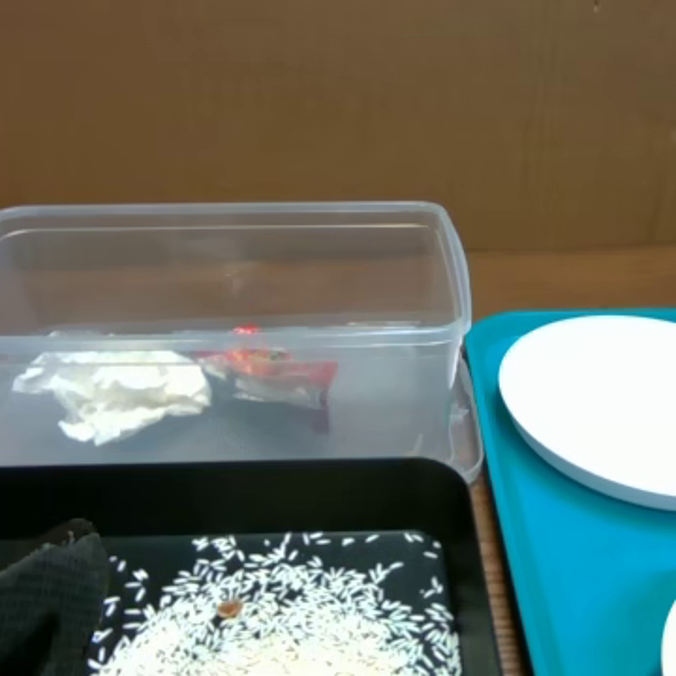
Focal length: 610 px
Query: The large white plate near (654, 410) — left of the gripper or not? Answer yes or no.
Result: No
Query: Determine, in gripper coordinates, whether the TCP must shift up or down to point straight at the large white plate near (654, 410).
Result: Down
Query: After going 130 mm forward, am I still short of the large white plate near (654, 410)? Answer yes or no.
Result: Yes
